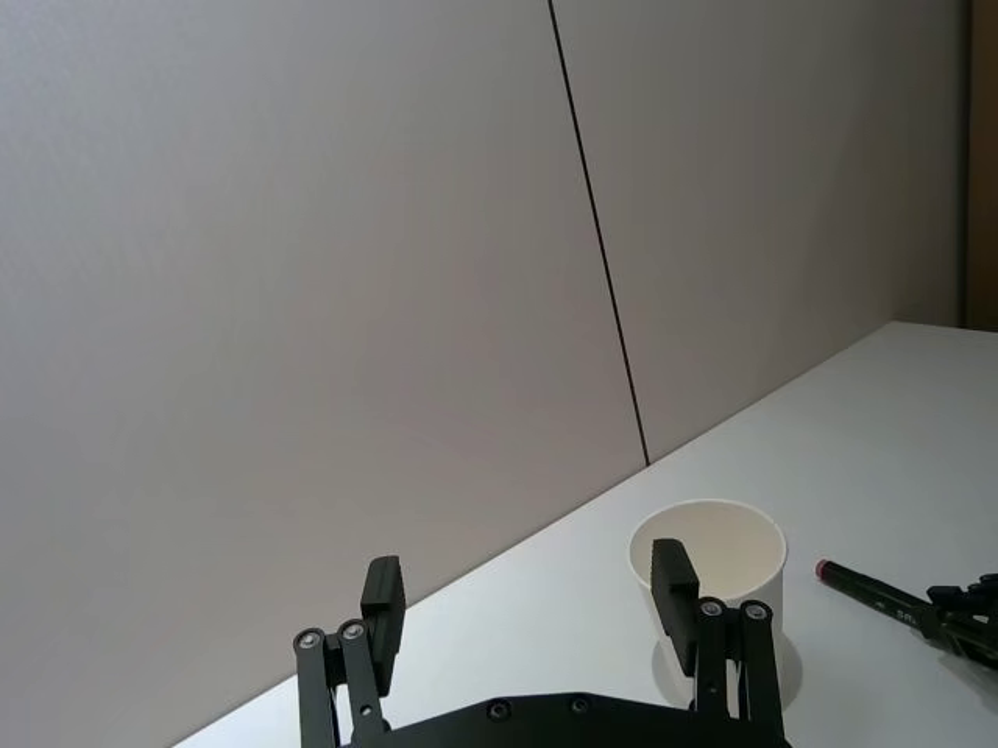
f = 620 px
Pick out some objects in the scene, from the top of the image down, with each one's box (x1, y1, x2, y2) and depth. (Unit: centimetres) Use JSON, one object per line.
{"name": "white paper cup", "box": [628, 499, 787, 707], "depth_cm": 37.3}
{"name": "black marker pen", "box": [816, 559, 929, 631], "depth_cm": 39.1}

